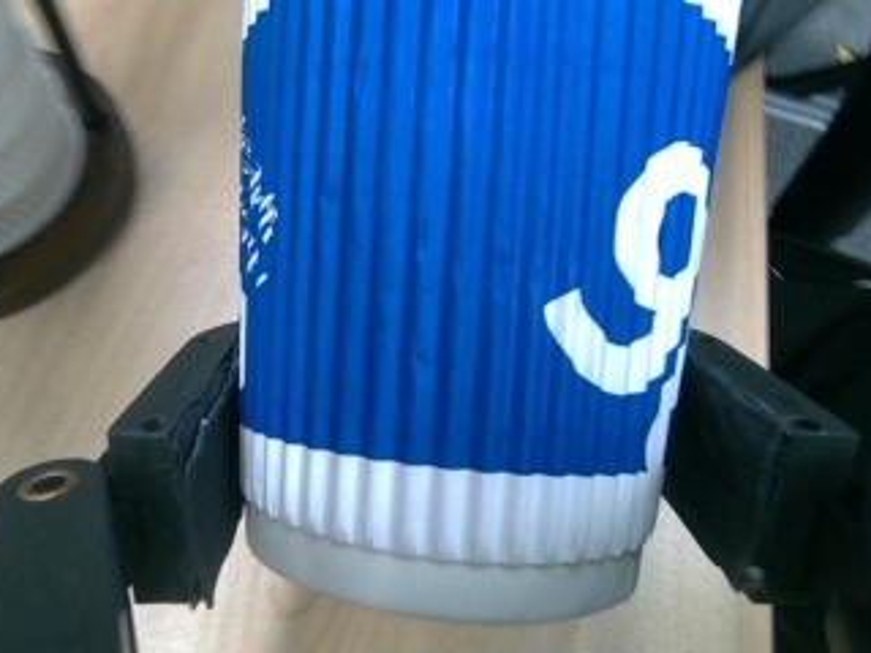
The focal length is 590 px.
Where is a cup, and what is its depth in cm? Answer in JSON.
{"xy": [461, 246], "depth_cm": 5.9}
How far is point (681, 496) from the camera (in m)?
0.083
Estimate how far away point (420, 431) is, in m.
0.062
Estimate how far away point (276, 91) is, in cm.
6.3
